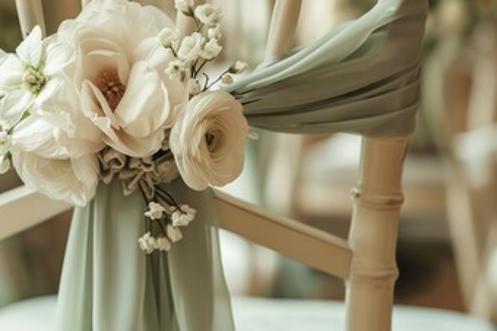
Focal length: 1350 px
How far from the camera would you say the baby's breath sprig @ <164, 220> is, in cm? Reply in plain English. Along the camera's viewing axis, the baby's breath sprig @ <164, 220> is 96.1 cm out.
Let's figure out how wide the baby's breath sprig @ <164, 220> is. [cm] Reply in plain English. Width-wise, the baby's breath sprig @ <164, 220> comes in at 3.1 cm.
